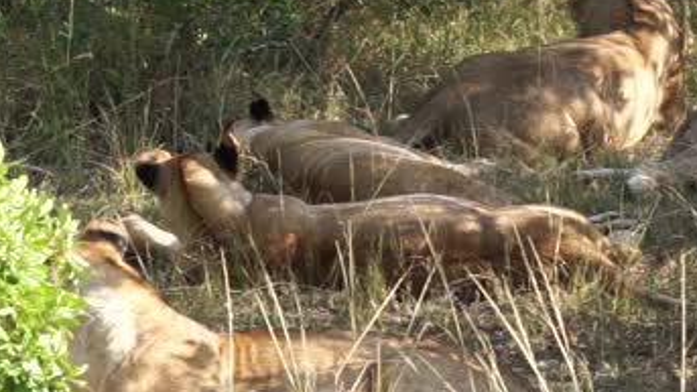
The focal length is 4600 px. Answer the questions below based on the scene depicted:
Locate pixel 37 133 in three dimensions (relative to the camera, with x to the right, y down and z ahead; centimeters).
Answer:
(-126, -25, 1859)

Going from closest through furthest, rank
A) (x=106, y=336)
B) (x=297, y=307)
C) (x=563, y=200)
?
1. (x=106, y=336)
2. (x=297, y=307)
3. (x=563, y=200)

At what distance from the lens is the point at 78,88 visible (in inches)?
746

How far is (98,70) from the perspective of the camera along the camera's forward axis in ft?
62.6

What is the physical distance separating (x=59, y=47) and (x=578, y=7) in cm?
394

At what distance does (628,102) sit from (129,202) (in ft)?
11.5

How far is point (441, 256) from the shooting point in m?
15.1

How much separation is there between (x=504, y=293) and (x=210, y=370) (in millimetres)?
2412

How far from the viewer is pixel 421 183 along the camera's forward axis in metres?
16.9

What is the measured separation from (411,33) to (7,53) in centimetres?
286

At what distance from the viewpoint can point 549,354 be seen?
1410 centimetres

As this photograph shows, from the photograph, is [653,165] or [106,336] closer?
[106,336]

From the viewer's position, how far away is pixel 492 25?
22.1 m

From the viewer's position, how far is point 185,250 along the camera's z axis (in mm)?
15781

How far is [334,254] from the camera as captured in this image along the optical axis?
15418 millimetres

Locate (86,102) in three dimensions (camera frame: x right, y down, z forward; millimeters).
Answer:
(-1074, -383, 18849)

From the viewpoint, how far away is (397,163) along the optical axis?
17.2 m

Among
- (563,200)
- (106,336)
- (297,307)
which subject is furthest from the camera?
(563,200)

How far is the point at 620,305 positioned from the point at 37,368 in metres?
5.03

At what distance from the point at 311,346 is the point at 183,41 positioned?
6.71m

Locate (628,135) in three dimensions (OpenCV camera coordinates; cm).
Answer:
(121, -26, 1990)

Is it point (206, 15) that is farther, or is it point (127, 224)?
point (206, 15)
